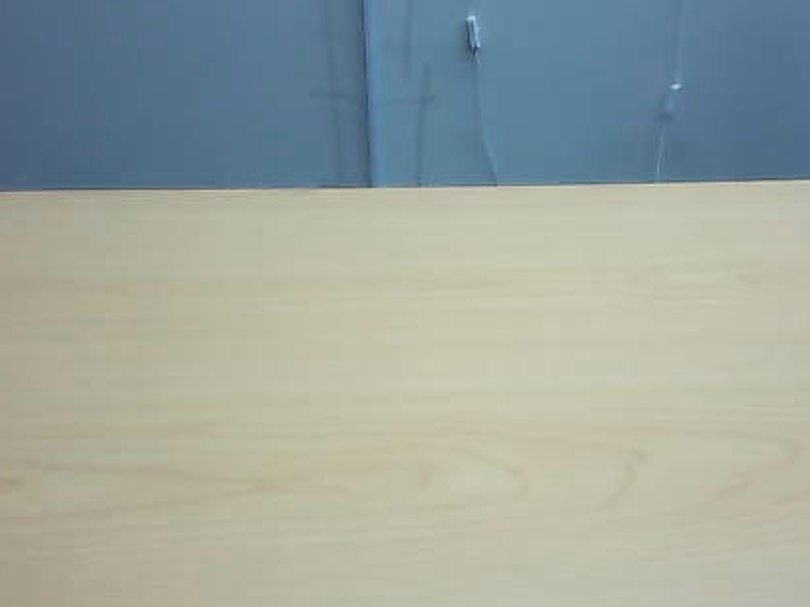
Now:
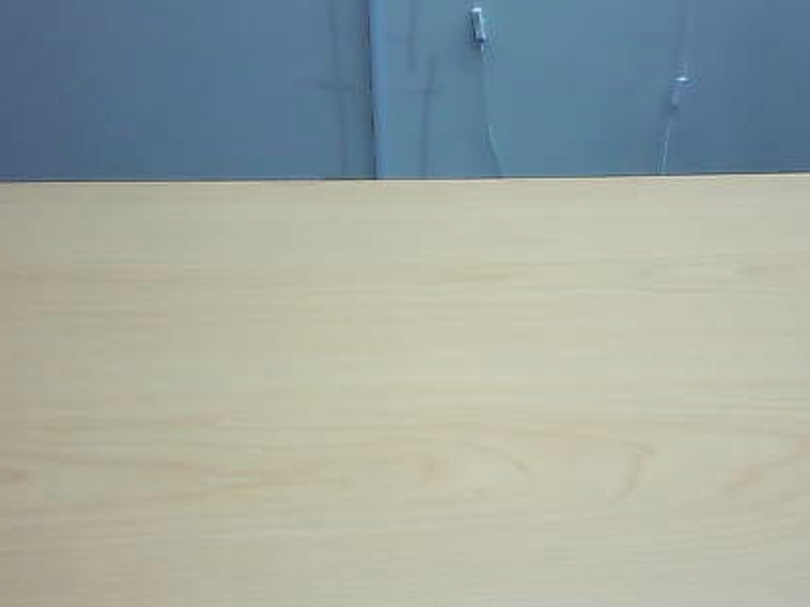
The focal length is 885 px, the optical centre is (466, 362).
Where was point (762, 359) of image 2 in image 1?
[756, 364]
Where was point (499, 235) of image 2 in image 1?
[495, 242]
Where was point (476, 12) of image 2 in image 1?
[471, 21]
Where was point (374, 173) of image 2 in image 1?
[370, 181]
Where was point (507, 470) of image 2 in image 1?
[503, 476]
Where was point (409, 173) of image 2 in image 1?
[405, 180]
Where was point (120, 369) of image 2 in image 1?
[116, 376]
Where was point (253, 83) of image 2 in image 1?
[248, 91]
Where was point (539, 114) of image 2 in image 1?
[533, 122]
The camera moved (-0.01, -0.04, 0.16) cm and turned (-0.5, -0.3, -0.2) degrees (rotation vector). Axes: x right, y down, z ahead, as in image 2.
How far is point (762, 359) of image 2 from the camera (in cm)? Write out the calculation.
In image 1: (756, 364)
Lens distortion: small
With the camera's turn undone = (756, 364) rotated by (0.5, 0.3, 0.2) degrees = (761, 357)
Parallax in y = 357 - 359 = -2 px, too small to triangulate
Depth: about 47.4 cm
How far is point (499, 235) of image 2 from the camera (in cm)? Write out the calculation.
In image 1: (495, 242)
Lens distortion: small
With the camera's turn undone = (495, 242) rotated by (0.5, 0.3, 0.2) degrees = (500, 234)
Parallax in x = 500 - 499 = 1 px, too small to triangulate
Depth: about 62.7 cm
